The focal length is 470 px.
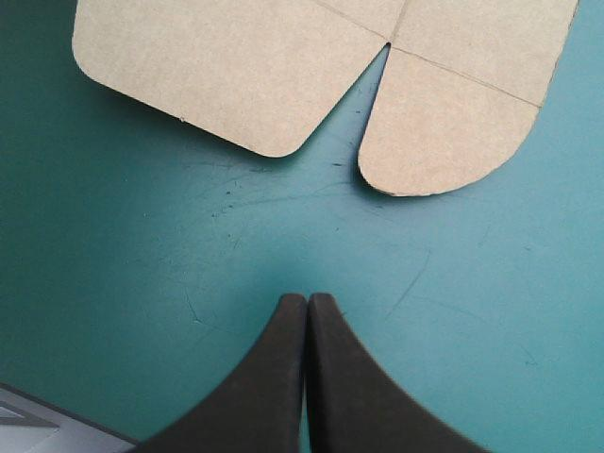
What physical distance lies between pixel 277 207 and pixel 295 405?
0.206 meters

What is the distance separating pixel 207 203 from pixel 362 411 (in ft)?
0.708

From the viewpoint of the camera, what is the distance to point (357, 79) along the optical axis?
28.5 cm

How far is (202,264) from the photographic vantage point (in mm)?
269

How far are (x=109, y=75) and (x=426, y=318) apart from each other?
22.3 cm

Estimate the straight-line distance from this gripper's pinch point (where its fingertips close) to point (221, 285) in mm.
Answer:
155

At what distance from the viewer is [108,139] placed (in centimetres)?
27.3

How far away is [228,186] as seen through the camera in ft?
0.902

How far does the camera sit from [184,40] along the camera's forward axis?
0.258 meters

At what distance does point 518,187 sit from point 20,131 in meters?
0.296

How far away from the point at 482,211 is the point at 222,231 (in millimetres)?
157

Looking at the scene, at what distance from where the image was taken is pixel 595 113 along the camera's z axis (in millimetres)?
296

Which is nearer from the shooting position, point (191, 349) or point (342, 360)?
point (342, 360)

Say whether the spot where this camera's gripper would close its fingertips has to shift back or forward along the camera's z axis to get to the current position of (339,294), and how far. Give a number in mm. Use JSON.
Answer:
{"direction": "forward", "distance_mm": 151}

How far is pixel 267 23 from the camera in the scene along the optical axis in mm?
272

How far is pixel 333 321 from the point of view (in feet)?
0.334

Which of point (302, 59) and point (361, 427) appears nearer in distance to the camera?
point (361, 427)

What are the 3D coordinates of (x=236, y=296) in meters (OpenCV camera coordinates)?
(-0.037, 0.053, 0.269)

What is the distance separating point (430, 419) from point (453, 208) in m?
0.229

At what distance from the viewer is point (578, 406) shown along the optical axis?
0.277 metres

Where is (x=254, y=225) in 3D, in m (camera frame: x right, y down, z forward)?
(-0.027, 0.012, 0.274)

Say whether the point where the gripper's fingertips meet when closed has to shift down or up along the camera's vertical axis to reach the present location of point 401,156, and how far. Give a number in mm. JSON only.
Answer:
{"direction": "up", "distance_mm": 61}

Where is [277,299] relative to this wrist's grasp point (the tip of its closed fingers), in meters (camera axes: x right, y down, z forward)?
(-0.015, 0.023, 0.148)

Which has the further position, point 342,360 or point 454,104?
point 454,104

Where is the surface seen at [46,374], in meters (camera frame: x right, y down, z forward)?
(-0.139, 0.093, 0.258)
